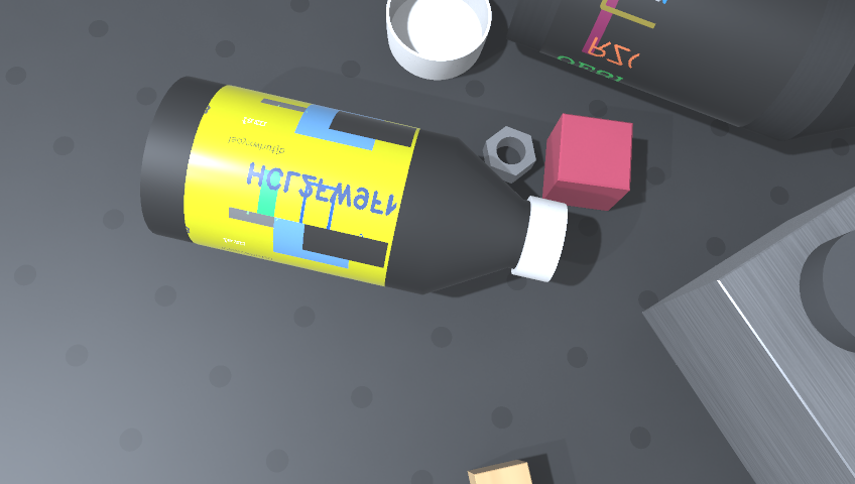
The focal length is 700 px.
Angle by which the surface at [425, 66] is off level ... 88°
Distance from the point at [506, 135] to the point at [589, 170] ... 0.040 m
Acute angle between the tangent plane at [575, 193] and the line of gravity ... 0°
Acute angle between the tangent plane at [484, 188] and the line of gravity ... 55°
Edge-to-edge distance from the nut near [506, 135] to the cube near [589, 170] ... 0.006 m
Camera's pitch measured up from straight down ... 15°
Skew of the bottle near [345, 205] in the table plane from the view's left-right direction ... 12°
